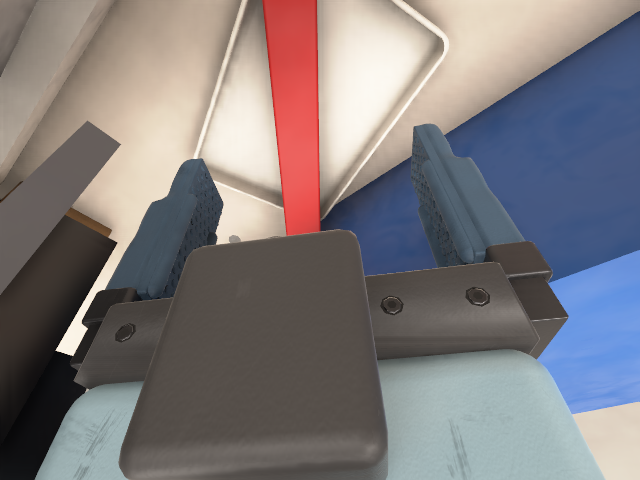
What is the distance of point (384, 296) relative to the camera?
7.1 cm

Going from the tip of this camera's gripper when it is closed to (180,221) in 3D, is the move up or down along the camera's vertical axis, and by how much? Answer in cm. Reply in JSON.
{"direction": "down", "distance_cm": 2.8}

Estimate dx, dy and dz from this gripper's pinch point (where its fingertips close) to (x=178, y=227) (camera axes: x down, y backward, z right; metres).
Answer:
(0.030, 0.038, -0.046)

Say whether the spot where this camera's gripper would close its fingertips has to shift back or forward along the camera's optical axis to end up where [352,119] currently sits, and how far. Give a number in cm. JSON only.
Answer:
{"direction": "forward", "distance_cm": 9.2}

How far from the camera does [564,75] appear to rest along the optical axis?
0.21 meters

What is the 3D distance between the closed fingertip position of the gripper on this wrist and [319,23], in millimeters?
111

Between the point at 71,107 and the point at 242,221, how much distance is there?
15.7cm

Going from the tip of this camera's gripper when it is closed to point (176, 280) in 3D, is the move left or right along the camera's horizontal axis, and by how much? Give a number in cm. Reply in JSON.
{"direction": "left", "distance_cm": 4.5}

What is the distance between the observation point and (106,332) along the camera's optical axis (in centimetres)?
7.6

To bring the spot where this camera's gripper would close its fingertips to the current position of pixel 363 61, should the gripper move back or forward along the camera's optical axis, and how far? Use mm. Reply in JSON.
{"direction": "forward", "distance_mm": 63}

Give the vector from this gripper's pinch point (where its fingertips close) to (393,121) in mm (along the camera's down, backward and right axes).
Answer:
(-50, -76, 57)

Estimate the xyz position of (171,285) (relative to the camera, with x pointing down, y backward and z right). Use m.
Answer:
(0.016, -0.111, -0.051)

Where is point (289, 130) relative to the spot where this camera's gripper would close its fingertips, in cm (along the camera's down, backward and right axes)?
(-4.1, -6.8, -1.6)

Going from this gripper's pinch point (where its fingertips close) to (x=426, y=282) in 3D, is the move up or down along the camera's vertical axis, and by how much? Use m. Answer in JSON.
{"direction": "down", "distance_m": 0.044}

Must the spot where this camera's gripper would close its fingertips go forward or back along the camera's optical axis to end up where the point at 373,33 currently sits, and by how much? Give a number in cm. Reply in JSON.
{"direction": "forward", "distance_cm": 5.1}

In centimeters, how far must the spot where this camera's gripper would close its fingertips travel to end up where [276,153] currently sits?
12.1

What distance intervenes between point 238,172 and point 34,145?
0.528ft

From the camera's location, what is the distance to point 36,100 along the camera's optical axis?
8.08 inches

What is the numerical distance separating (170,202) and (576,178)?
19.9cm

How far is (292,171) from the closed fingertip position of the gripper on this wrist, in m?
0.09
